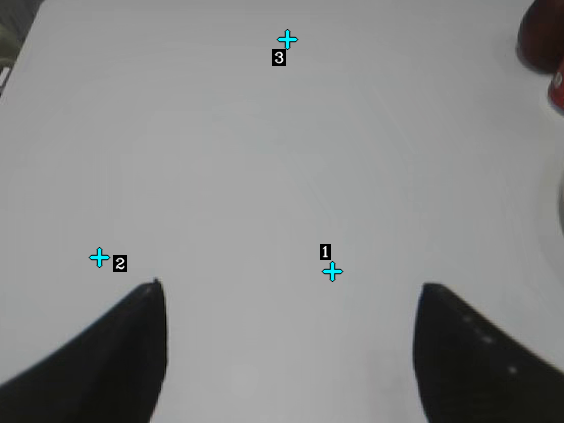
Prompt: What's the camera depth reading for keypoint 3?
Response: 530 mm.

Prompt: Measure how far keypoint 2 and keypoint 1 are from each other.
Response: 174 mm.

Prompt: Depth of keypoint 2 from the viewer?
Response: 379 mm.

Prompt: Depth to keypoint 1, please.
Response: 364 mm.

